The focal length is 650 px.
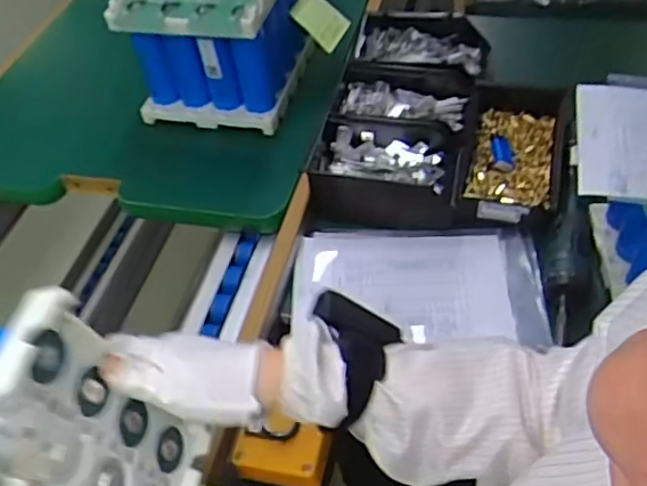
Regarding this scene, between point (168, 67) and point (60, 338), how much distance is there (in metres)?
0.45

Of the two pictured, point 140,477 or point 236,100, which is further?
point 236,100

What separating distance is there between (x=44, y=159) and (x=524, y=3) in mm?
1708

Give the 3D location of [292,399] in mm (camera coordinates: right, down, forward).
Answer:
(-20, 102, 422)

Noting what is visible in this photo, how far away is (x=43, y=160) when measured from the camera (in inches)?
46.56

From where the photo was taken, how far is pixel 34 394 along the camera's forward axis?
37.2 cm

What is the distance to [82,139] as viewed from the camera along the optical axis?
119.2 cm

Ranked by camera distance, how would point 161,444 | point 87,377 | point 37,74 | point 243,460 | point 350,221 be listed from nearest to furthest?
point 87,377, point 161,444, point 243,460, point 350,221, point 37,74

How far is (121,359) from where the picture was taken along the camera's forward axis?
42.5cm

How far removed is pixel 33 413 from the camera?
0.37m

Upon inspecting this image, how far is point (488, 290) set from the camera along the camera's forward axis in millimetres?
653

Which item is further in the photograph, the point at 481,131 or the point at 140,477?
the point at 481,131

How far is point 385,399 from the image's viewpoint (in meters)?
0.43

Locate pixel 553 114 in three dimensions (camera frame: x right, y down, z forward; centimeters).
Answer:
(26.8, -15.0, 75.5)

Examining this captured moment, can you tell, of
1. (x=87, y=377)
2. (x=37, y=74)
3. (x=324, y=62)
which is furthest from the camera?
(x=37, y=74)

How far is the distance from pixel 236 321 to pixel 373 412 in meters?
0.24

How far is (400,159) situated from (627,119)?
0.26 metres

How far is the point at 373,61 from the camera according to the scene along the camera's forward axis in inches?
32.28

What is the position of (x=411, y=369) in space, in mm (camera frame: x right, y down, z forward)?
(60, 86, 442)

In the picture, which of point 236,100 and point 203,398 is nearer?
point 203,398

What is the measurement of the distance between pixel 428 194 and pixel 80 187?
42.0cm

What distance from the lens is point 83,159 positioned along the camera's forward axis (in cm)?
120.8

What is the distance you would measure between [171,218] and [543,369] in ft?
1.50
